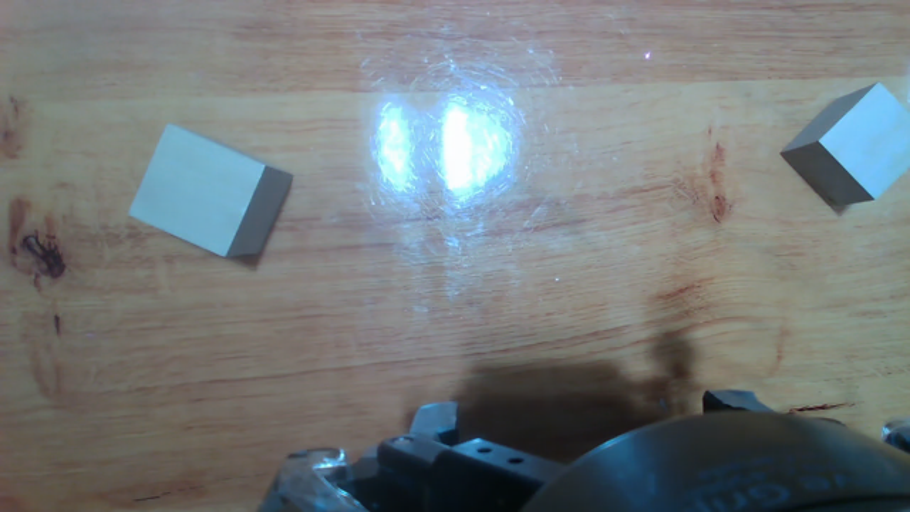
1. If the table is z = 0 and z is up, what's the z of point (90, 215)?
Its height is 0.0 cm.
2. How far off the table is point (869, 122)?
It's 4.8 cm up.
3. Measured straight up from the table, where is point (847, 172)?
It's 4.6 cm up.
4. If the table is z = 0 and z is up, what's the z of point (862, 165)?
Its height is 4.8 cm.
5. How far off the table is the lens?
The camera is at 42.5 cm.
